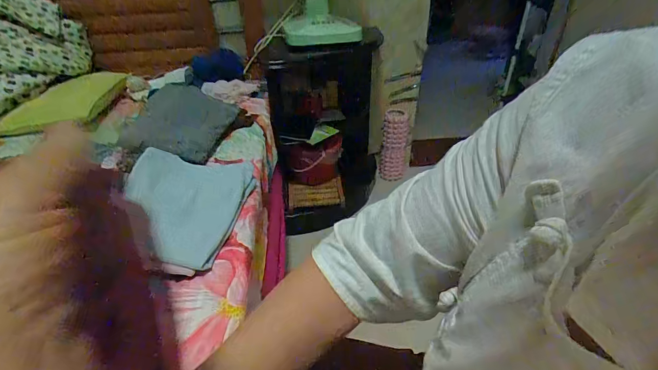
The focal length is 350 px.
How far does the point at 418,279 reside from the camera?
0.914 feet

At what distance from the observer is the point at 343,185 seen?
4.528 feet

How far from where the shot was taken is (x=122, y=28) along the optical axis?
106.1cm

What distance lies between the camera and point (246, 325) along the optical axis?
11.63 inches

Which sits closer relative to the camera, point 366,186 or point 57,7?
point 57,7

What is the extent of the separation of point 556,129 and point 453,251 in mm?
109

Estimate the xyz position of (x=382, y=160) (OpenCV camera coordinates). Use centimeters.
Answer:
(24.6, -11.1, 159.0)

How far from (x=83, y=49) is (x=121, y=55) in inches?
4.31

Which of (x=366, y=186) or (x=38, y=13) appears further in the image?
(x=366, y=186)

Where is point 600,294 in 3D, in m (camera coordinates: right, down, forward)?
(0.121, 0.049, 0.154)

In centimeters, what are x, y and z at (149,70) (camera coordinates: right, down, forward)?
(-66.4, -42.3, 128.5)

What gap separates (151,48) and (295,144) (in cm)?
59.9

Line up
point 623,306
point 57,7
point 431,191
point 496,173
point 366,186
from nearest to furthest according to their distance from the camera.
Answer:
point 623,306 → point 496,173 → point 431,191 → point 57,7 → point 366,186

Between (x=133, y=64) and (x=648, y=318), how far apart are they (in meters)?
1.471

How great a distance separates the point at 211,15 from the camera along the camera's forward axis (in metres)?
1.007

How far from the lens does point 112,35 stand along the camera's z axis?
1103 mm

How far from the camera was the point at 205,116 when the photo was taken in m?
0.905

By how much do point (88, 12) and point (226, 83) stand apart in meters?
0.457

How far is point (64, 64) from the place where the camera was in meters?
1.047

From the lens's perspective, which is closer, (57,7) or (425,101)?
(57,7)

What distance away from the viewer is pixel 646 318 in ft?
0.465

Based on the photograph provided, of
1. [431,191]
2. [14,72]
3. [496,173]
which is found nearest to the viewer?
[496,173]

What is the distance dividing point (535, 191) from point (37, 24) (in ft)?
4.397
